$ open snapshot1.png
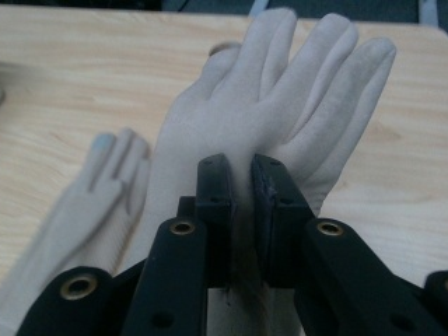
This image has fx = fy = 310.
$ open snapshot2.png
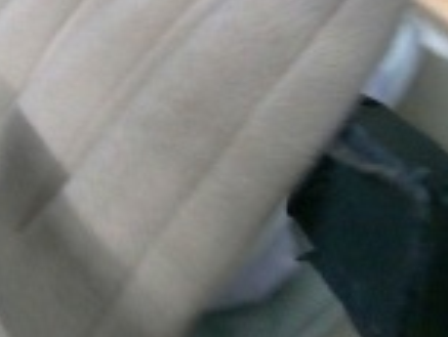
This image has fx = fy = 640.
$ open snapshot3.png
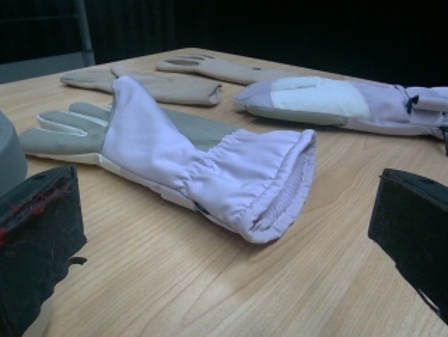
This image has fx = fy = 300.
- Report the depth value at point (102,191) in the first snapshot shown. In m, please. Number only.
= 0.252
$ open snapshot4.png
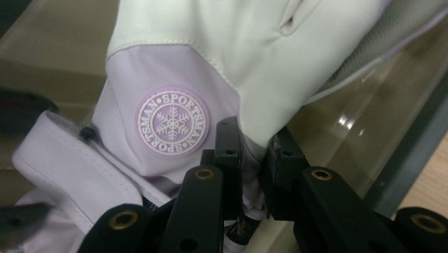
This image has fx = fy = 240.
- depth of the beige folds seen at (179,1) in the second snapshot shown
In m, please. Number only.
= 0.092
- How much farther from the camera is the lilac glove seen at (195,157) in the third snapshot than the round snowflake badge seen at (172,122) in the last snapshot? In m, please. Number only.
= 0.121
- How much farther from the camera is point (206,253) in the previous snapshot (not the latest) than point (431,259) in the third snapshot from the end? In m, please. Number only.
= 0.097
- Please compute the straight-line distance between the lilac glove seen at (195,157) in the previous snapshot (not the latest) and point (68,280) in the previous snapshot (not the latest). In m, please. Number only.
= 0.103
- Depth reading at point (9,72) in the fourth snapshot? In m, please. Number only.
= 0.140
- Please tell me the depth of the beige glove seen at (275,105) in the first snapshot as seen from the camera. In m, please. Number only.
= 0.101
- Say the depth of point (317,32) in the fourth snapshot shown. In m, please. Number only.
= 0.071
